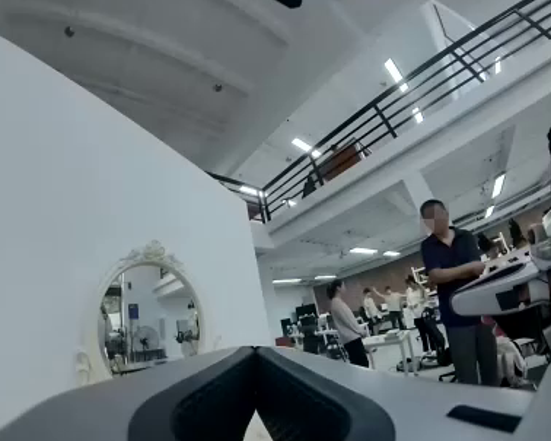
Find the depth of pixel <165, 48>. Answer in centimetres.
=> about 312.3 centimetres
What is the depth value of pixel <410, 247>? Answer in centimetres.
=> about 545.4 centimetres
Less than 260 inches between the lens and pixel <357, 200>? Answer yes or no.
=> yes
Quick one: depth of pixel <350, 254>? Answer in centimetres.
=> about 507.4 centimetres
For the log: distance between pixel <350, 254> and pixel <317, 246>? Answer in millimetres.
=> about 1142 millimetres
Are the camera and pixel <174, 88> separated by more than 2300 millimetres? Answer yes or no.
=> yes
